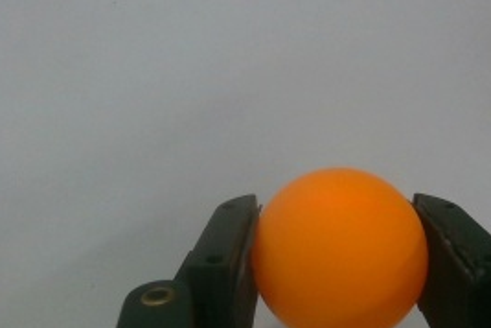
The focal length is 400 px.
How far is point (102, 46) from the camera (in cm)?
20.8
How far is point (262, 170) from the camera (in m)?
0.182
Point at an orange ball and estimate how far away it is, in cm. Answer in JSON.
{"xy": [341, 253], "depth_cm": 6.9}
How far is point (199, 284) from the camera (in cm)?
6.4
